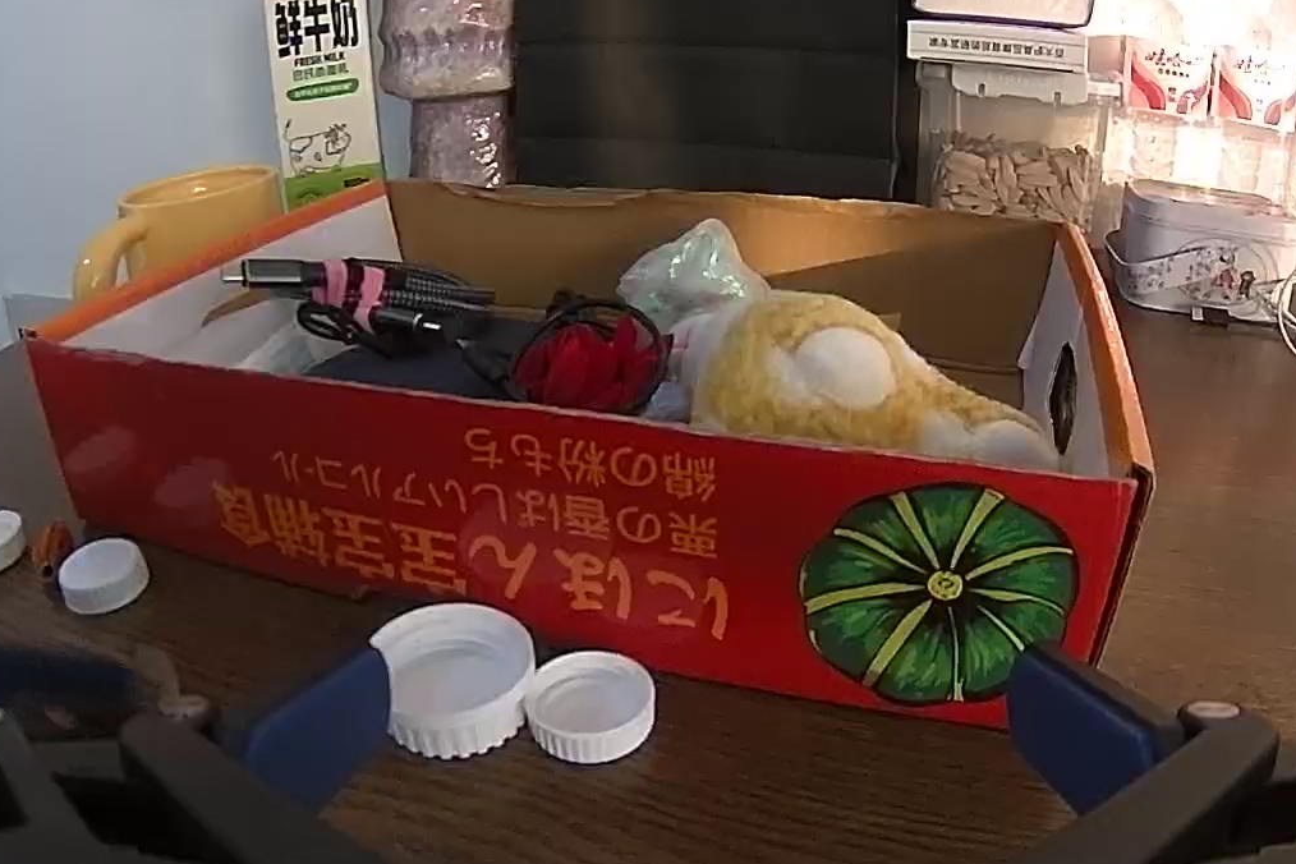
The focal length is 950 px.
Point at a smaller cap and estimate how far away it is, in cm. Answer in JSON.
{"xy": [592, 706], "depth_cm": 20.7}
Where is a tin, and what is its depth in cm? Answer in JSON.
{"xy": [1199, 258], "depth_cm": 47.4}
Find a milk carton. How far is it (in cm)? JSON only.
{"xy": [324, 67], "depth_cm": 58.6}
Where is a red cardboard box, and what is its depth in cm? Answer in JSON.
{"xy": [573, 527], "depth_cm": 21.5}
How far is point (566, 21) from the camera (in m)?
0.578
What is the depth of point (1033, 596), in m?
0.189
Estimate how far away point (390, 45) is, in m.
0.607
